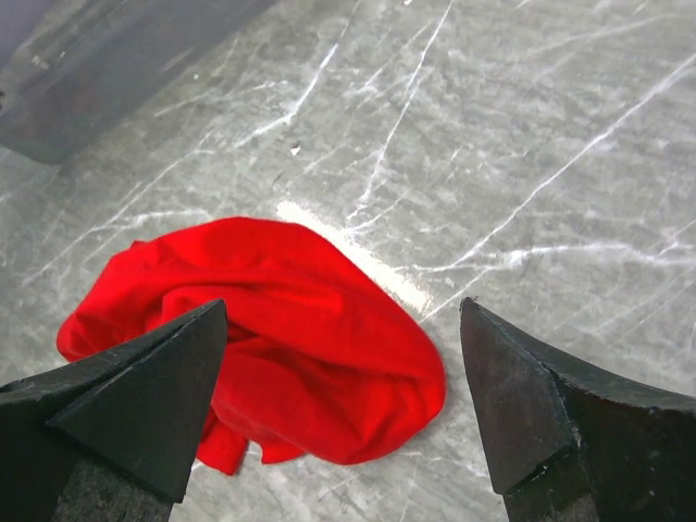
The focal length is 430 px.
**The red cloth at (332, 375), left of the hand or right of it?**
left

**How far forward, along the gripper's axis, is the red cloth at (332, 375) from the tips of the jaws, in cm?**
5.1

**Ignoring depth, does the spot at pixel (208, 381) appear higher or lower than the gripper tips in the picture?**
lower

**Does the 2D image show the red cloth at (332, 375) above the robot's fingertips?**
no

